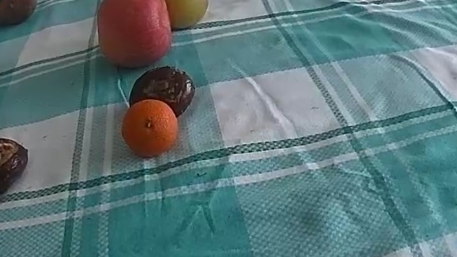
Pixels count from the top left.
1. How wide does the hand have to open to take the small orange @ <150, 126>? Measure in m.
0.04 m.
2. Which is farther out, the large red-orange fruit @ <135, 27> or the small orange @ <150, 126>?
The large red-orange fruit.
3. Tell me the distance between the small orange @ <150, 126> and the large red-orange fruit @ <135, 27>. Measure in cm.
10 cm.
